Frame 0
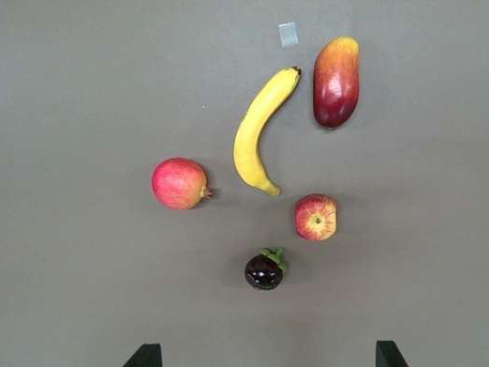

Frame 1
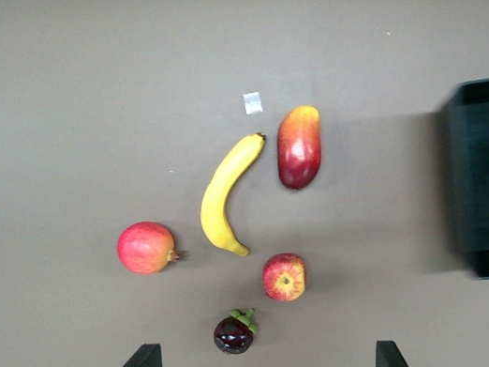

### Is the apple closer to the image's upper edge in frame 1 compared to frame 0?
no

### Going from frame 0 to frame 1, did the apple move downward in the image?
yes

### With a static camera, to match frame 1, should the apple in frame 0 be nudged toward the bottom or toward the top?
toward the bottom

